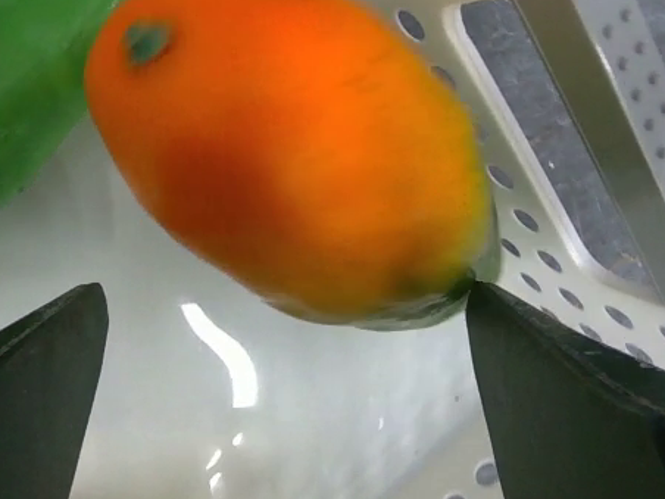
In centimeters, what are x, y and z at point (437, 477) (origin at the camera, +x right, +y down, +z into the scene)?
(3.4, 7.5, 21.5)

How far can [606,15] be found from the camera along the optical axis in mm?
99

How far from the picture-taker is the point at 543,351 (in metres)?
0.11

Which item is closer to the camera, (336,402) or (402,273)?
(402,273)

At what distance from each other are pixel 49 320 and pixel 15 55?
0.170 ft

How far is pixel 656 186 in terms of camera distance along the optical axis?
114 mm

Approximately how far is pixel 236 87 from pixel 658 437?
0.254ft

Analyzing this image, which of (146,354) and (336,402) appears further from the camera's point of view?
(336,402)

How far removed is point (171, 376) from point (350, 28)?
11.0cm

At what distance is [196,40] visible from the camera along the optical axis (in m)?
0.11

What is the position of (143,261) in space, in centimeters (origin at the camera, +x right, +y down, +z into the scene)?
(-4.9, 0.3, 16.4)

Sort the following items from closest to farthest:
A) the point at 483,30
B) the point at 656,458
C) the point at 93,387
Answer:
the point at 656,458, the point at 93,387, the point at 483,30

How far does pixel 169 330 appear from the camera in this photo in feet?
0.56

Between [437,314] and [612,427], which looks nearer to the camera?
[612,427]

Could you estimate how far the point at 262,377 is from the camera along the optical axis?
18.8cm

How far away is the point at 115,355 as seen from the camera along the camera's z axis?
168 mm

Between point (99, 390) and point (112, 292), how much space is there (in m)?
0.03

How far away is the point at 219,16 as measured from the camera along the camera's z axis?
0.11 m

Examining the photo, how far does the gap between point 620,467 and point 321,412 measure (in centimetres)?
12.6

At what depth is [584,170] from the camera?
8.53 inches

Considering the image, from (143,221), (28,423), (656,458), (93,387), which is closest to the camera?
(656,458)

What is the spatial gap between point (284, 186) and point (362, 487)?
14.2 cm

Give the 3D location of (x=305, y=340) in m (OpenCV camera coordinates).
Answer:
(-0.008, 0.027, 0.190)
